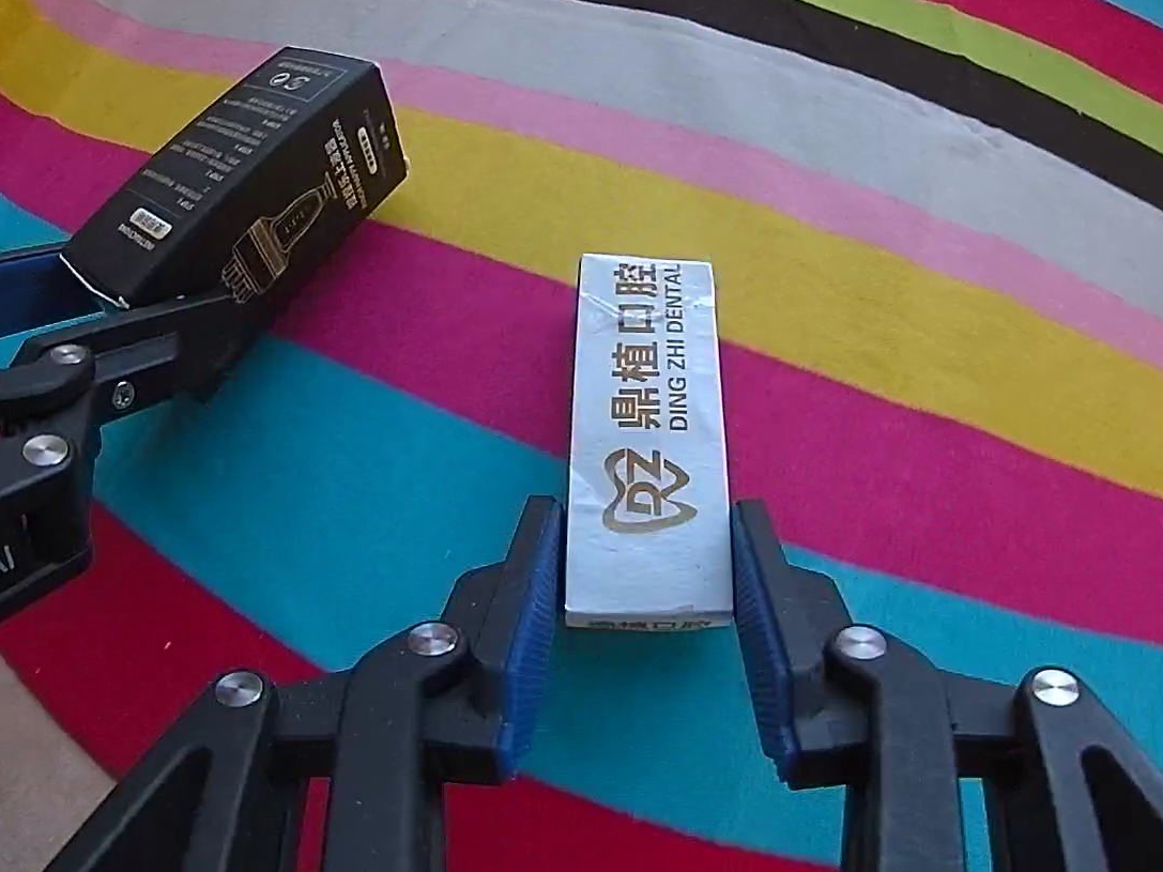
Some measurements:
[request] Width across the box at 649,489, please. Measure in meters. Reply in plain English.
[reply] A grasp on the box at 649,489 requires a jaw opening of about 0.027 m.
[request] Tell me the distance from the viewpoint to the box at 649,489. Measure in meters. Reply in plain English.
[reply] The range from the camera to the box at 649,489 is 0.109 m.
